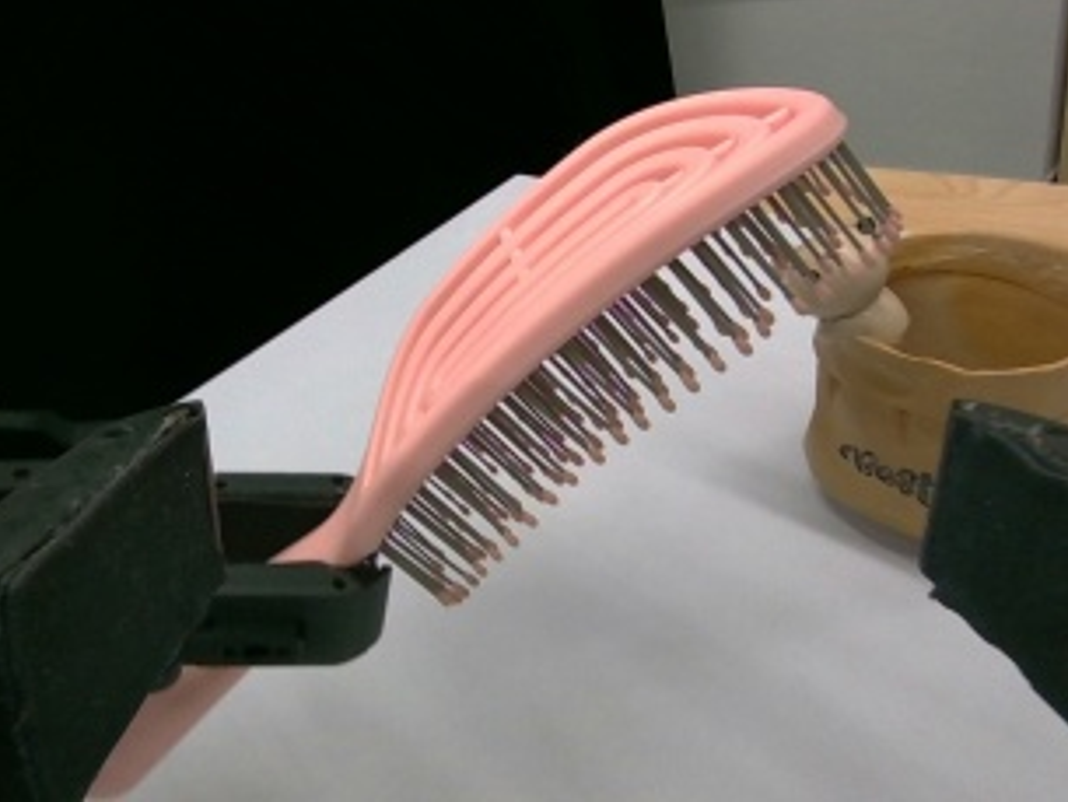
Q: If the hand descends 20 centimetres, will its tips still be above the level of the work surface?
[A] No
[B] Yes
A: [A]
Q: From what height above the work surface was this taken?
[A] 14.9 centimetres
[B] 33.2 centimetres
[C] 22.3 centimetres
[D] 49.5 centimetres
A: [C]
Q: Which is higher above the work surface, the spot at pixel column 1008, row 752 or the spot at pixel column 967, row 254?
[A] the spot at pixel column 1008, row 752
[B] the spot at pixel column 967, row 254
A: [B]
